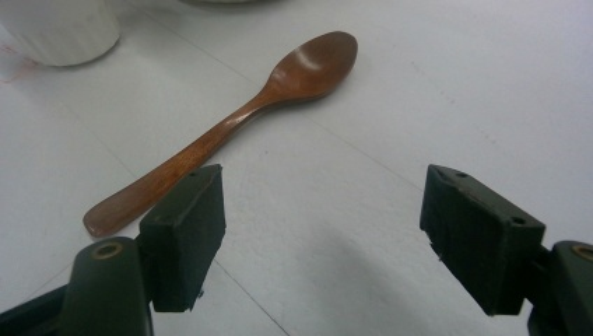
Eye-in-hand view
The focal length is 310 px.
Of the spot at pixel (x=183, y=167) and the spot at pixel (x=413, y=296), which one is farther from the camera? the spot at pixel (x=183, y=167)
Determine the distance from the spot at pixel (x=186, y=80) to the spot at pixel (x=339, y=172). 12.0cm or so.
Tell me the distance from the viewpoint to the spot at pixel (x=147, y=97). Its depth is about 19.4cm.
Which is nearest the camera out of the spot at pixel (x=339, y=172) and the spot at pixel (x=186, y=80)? It's the spot at pixel (x=339, y=172).
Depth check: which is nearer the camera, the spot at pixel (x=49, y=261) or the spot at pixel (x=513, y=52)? That's the spot at pixel (x=49, y=261).
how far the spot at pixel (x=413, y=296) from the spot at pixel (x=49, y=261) I get 16.2cm.
